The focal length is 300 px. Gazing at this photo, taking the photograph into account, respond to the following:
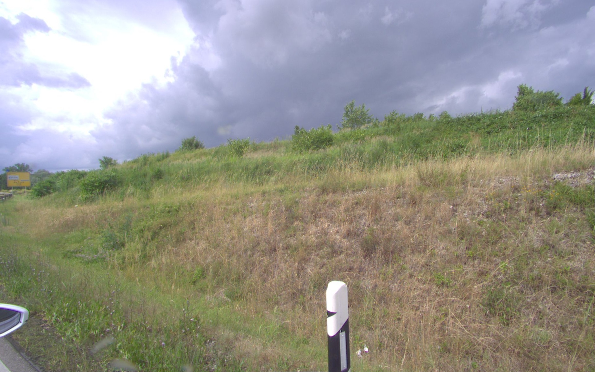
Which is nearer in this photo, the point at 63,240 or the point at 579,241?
the point at 579,241

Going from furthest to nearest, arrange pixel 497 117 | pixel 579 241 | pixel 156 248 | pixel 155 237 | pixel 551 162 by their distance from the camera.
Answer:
pixel 497 117
pixel 155 237
pixel 156 248
pixel 551 162
pixel 579 241

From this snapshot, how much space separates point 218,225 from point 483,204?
246 inches

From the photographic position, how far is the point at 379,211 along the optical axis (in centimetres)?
649

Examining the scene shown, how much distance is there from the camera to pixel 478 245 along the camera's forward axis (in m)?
4.80

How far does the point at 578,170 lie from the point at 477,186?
176 cm

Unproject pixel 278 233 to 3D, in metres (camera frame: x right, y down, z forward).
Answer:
(-0.45, 0.94, 7.07)

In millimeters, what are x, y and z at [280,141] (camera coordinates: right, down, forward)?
(-1643, -4495, 28427)

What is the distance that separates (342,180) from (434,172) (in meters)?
2.24

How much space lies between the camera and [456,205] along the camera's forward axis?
588 centimetres

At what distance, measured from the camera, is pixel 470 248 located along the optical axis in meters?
4.91

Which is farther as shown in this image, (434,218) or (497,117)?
(497,117)

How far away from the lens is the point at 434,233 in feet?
17.6

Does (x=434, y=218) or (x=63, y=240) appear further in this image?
(x=63, y=240)

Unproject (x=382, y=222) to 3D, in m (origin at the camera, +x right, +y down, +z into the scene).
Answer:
(1.73, 0.61, 6.22)

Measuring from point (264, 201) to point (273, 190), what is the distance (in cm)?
92

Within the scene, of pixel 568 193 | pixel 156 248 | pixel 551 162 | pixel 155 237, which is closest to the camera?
pixel 568 193

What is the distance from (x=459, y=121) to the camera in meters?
19.8

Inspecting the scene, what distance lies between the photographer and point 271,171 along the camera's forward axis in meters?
16.6

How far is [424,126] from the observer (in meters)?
20.3

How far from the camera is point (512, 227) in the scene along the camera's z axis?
4968 millimetres

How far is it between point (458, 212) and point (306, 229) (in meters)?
3.10

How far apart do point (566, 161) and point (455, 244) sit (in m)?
3.79
